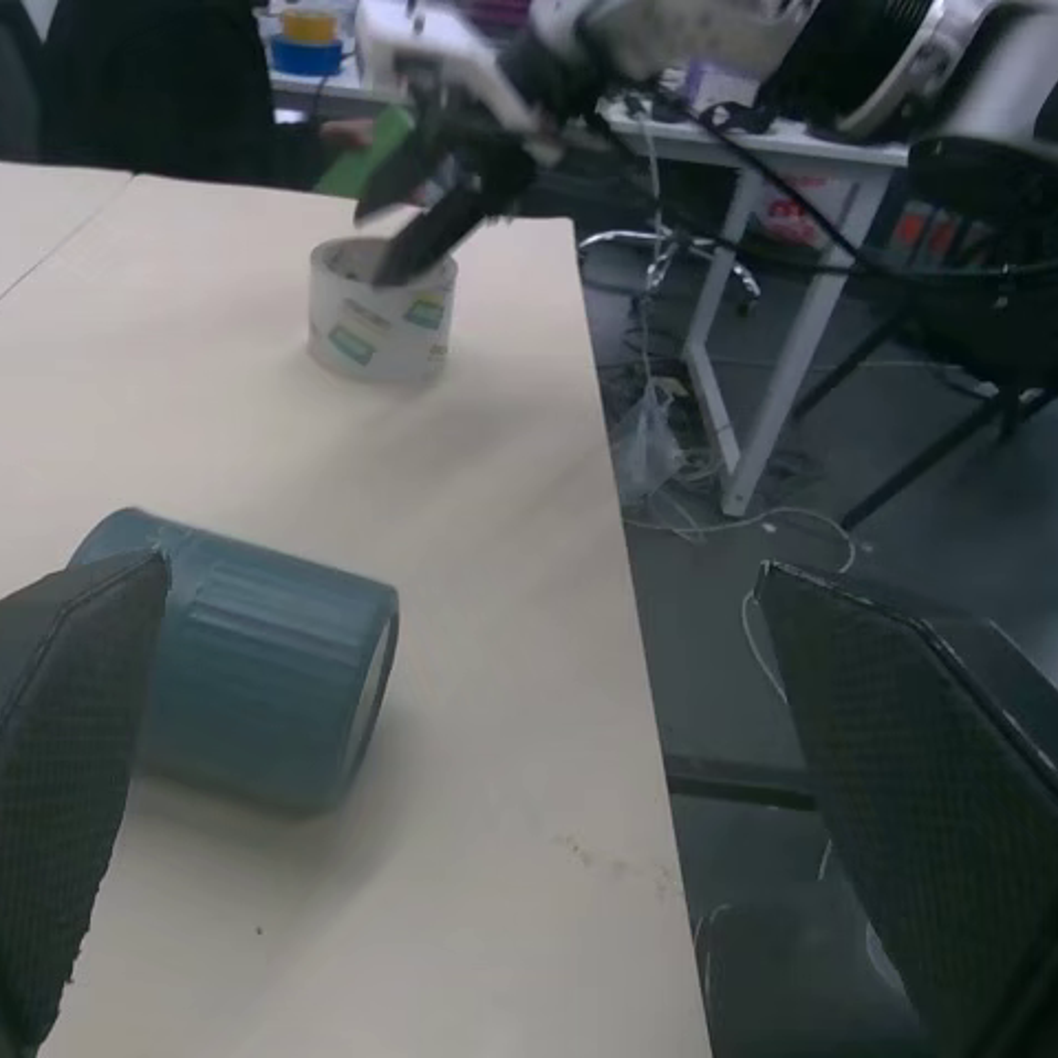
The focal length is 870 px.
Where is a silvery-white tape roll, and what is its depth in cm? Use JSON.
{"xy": [380, 336], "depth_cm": 49.4}
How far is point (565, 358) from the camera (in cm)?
55.1
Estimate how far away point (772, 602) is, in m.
0.10
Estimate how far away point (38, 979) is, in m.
0.07
